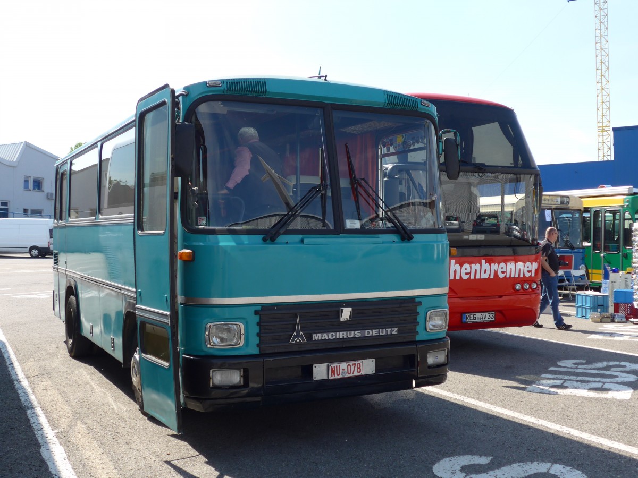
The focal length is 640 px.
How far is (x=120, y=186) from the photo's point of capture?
665 cm

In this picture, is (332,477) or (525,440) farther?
(525,440)

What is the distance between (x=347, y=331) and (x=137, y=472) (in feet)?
6.19

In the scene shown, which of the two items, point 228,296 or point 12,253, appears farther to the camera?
point 12,253

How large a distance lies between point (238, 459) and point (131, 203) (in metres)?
2.58

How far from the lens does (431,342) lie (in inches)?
217

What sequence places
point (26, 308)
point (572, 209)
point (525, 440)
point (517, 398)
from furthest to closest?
point (572, 209) → point (26, 308) → point (517, 398) → point (525, 440)

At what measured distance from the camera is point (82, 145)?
9.09 m

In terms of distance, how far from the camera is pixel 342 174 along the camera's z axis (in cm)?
525

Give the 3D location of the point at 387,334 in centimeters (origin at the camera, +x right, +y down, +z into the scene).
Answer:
(57, 79, 532)

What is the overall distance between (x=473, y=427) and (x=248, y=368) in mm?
2233

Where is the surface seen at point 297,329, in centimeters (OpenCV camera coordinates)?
(-17, 69, 496)

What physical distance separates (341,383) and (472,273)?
176 inches

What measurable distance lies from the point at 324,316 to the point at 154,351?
1.41m

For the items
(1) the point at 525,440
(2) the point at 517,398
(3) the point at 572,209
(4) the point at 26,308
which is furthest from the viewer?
(3) the point at 572,209

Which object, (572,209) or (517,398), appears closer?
(517,398)

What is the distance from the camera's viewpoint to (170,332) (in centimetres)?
472

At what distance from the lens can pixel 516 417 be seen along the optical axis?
6.06m

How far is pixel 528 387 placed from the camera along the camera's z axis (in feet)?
24.1

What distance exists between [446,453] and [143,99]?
3.86 m

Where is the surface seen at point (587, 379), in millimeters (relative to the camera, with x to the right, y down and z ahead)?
(3244, 1697, 7762)

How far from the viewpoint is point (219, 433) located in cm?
562

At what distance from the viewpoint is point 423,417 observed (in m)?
6.06
